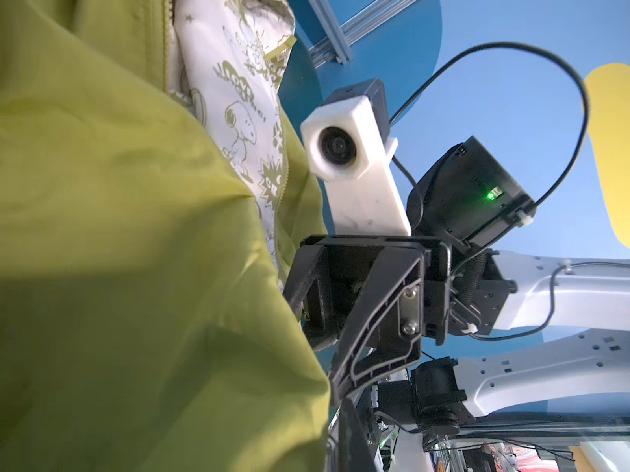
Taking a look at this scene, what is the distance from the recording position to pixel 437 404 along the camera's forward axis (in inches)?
14.35

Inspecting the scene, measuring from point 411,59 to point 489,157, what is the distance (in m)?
0.59

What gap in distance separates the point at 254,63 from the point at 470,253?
251 mm

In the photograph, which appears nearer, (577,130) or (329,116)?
(329,116)

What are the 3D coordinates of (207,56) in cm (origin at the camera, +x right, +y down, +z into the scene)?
(-7.8, -12.0, 20.4)

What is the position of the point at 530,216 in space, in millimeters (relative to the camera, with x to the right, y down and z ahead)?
(149, -12, 182)

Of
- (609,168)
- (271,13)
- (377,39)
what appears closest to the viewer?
(271,13)

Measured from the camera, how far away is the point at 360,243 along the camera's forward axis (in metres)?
0.16

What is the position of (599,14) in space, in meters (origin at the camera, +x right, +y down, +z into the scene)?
(0.554, -0.402, 0.545)

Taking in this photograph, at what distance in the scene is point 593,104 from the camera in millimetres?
547

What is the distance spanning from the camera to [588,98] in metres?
0.54

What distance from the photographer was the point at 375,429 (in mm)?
379

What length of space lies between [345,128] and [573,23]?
751mm

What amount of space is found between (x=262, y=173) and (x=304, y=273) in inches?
4.81

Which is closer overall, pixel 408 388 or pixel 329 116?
pixel 329 116

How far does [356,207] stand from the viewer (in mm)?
161

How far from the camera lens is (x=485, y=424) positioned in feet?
1.97

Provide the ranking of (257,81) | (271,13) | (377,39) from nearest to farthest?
(257,81)
(271,13)
(377,39)

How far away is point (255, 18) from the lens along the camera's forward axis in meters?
0.32

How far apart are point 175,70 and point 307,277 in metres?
0.17

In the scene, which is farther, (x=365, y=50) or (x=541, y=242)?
(x=365, y=50)

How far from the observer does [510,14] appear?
0.59m

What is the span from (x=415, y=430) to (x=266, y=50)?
0.55m
